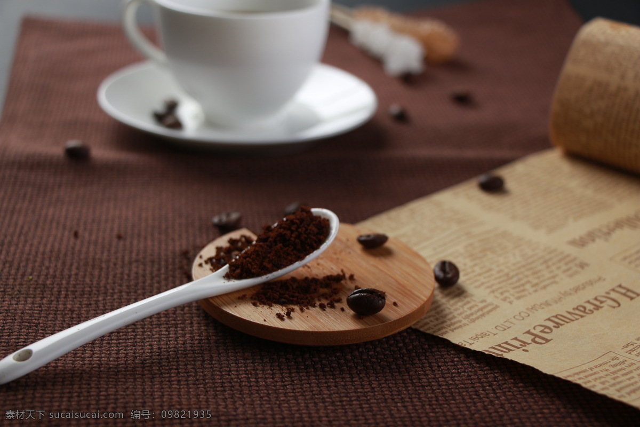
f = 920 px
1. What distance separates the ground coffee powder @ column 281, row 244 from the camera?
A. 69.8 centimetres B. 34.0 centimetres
B.
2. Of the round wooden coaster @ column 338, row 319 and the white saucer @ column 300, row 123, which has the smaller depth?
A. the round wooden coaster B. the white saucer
A.
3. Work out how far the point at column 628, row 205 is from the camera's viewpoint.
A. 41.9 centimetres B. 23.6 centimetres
A.
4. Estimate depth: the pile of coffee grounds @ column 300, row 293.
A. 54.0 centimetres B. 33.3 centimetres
B.
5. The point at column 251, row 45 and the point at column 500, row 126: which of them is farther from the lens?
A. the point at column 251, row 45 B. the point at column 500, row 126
B.
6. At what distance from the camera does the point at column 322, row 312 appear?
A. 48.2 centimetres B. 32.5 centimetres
B.
